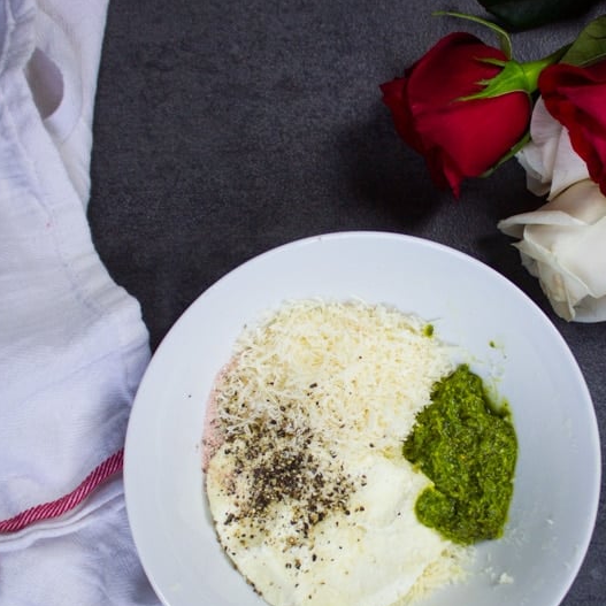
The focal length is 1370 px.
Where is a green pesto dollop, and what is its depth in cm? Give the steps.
Pixel: (462, 460)
Opposite edges: (460, 366), (469, 543)
Apparent size = √((469 - 460)² + (543 - 366)²) = 177 px
Actual size ≈ 8.0 cm
Depth = focal length · actual size / apparent size = 1370 · 8.0 / 177 = 61.9 cm
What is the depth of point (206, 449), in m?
0.628
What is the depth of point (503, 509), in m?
0.626
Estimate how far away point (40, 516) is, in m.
0.634
